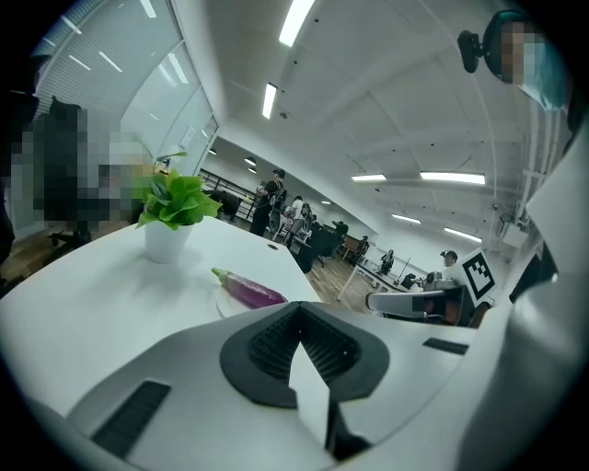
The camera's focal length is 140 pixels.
- At which pixel can you see the eggplant, and how far away, in feet?
- column 250, row 291, 0.8 feet
- From this vantage point, how far off is point column 298, row 111? Measure in feet.
- about 9.7 feet
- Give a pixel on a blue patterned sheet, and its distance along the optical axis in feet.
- blue patterned sheet not visible
- In this picture, how far from the camera is point column 284, row 164? Measure in feet.
- about 13.7 feet
